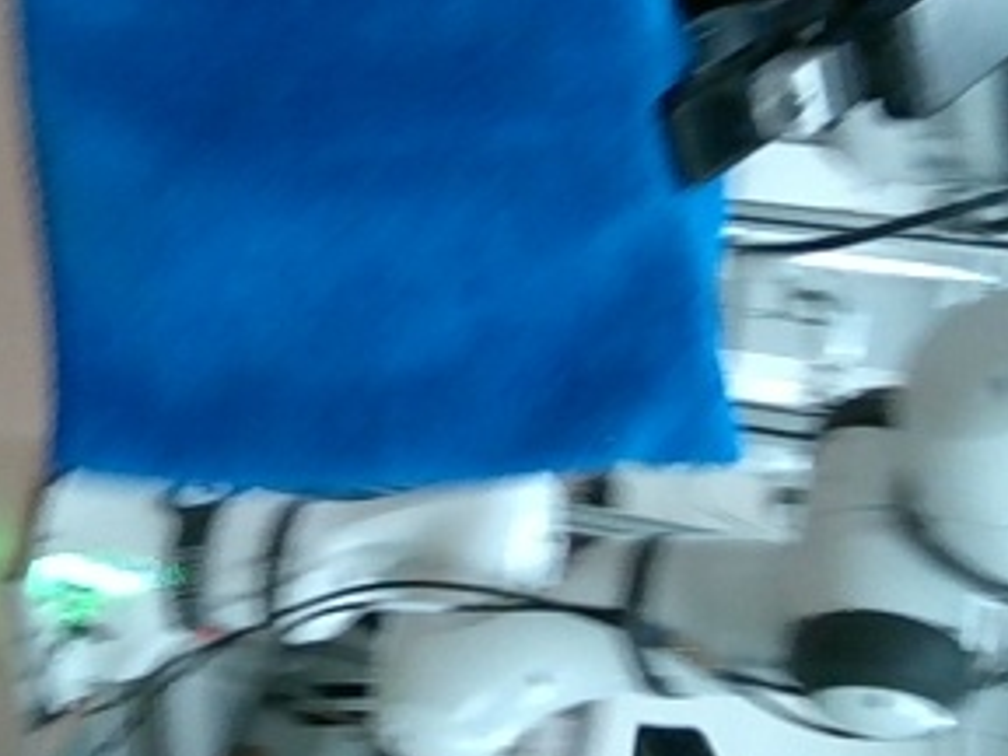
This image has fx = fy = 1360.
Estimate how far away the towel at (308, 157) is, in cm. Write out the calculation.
True size ≈ 17.4 cm
Endpoints: (39, 174), (664, 136)
Size in the image = √((664 − 39)² + (174 − 136)²) = 626 px
Depth = focal length × true size / size in the image = 1360 × 17.4 / 626 = 37.8 cm
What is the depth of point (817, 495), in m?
0.91
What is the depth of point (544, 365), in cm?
37.7
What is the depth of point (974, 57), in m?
0.42
